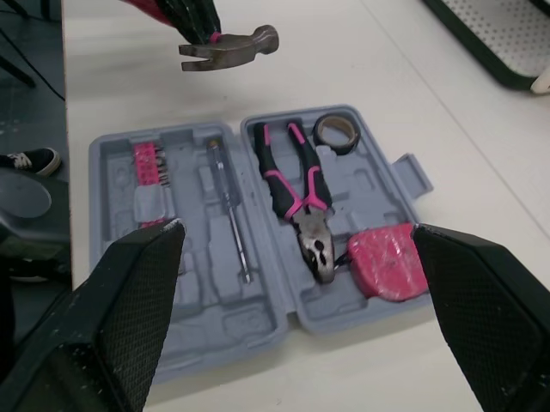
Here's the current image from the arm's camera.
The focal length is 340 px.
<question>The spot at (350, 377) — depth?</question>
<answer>Approx. 222 mm</answer>
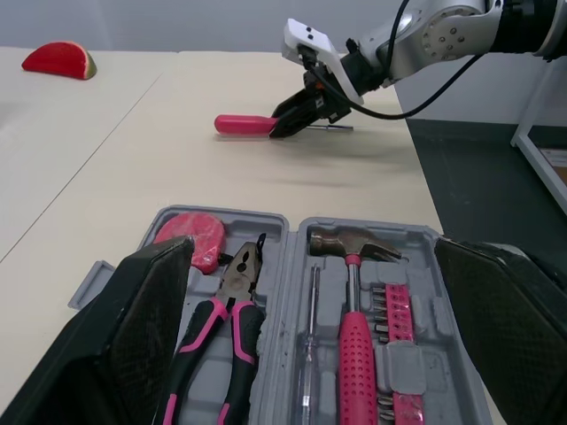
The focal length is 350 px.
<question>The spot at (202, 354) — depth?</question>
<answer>Approx. 224 mm</answer>
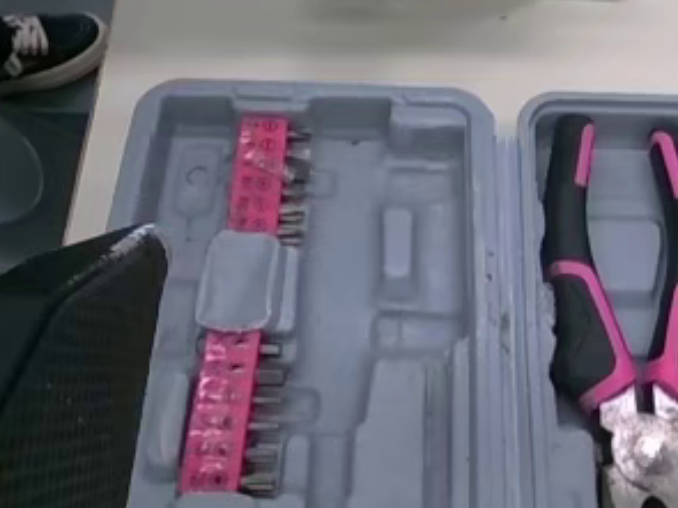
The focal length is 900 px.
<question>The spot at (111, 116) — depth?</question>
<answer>Approx. 330 mm</answer>
